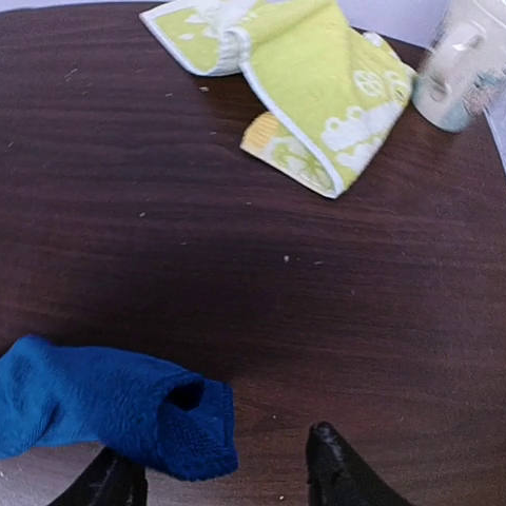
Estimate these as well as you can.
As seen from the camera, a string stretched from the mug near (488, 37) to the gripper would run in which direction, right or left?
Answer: left
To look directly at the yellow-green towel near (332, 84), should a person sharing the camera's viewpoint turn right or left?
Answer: right
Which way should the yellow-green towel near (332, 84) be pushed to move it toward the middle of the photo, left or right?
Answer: left
